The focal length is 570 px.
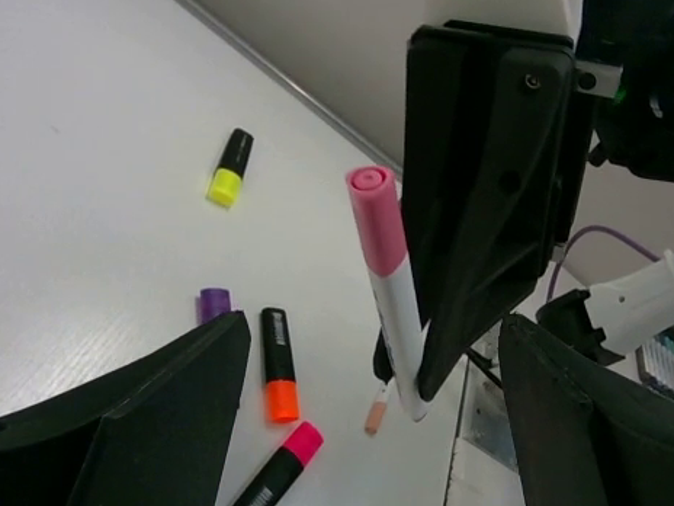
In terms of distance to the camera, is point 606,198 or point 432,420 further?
point 606,198

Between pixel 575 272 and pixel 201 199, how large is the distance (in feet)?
2.08

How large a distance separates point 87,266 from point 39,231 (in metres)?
0.04

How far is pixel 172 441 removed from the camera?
0.346ft

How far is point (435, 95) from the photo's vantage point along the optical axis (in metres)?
0.20

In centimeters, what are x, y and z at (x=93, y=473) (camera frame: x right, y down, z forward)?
(-3.3, 3.0, 8.0)

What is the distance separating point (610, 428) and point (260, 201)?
0.56 metres

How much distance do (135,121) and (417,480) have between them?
0.44 metres

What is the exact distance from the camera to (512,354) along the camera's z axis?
5.15 inches

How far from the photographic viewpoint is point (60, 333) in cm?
43.1

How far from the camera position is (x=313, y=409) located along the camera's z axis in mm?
513

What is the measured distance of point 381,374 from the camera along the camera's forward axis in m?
0.21

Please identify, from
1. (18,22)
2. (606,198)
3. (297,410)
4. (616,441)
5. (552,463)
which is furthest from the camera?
(606,198)

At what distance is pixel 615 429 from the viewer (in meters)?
0.07

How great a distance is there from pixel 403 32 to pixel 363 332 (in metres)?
0.40

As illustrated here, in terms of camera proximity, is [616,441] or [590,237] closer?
[616,441]

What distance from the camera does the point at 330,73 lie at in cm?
80.9

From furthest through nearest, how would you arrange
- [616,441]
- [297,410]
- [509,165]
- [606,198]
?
1. [606,198]
2. [297,410]
3. [509,165]
4. [616,441]

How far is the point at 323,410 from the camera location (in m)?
0.52

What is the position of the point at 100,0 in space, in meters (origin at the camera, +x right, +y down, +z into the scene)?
(-0.252, -0.271, 0.634)

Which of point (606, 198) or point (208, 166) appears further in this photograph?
point (606, 198)

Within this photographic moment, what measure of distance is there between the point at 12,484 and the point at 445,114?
0.571ft

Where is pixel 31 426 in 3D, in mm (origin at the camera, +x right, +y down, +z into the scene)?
(-41, 23, 80)
